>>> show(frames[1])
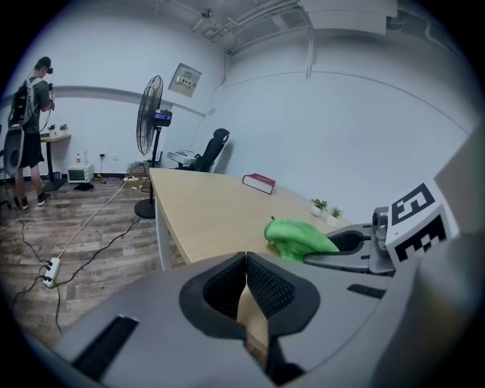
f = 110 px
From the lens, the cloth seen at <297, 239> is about 6.4 inches away.
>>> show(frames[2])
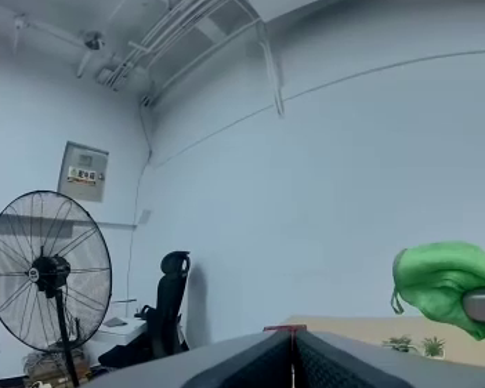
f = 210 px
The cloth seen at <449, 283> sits 4.7 inches from the camera.
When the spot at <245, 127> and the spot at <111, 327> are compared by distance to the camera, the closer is the spot at <111, 327>.
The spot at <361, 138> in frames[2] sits 40.3 inches from the camera.
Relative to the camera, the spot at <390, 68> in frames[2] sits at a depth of 38.8 inches.
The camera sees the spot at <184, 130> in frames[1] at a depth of 72.0 inches.
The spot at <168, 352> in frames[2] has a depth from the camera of 45.8 inches.
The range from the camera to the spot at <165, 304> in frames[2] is 47.7 inches.
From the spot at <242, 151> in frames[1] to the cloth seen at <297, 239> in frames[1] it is 57.8 inches.
